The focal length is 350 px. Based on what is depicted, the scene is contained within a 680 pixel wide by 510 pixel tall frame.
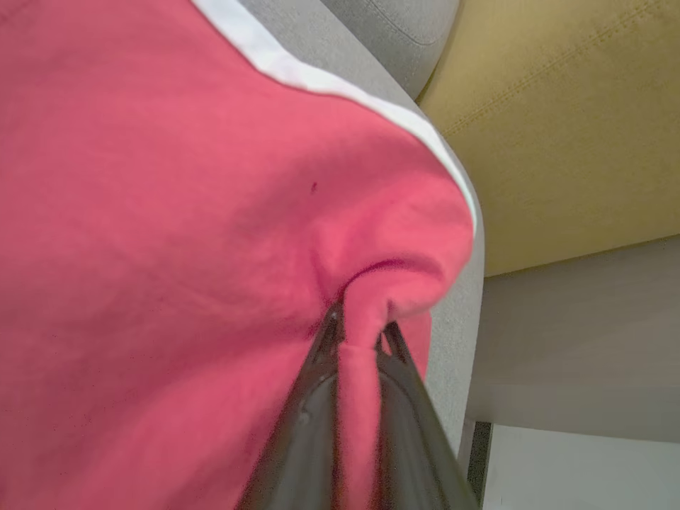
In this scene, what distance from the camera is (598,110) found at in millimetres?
320

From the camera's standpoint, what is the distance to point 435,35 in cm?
45.2

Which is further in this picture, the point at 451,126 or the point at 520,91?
the point at 451,126

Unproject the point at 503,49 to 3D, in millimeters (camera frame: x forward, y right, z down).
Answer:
(379, 176, -220)

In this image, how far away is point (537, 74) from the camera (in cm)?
33.7

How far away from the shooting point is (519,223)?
453 mm

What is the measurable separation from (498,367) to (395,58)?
1.468ft

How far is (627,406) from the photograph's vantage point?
41.4 centimetres

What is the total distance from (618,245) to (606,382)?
6.85 inches

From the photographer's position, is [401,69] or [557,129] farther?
[401,69]

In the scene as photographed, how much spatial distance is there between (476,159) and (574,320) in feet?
0.874

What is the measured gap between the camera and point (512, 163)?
0.392 metres

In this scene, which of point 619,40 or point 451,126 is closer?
point 619,40

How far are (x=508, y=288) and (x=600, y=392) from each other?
0.200 metres

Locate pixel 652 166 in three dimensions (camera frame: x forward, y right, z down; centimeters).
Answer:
(33.8, 31.4, -9.0)

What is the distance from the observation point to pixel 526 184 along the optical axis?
0.404 meters

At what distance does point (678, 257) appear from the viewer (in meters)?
0.397
